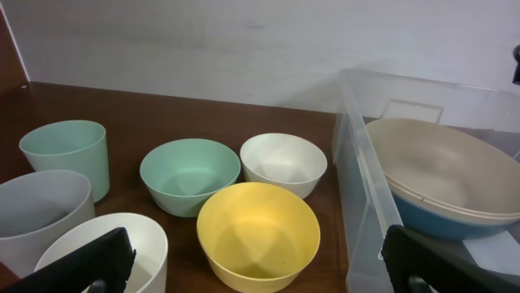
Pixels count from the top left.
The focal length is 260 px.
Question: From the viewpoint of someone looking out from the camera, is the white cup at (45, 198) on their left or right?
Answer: Left.

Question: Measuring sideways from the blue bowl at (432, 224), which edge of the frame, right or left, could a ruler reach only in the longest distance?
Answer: Left.

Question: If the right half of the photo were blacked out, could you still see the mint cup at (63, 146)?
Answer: Yes.

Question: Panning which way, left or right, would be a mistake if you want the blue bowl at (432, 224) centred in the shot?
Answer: Left.

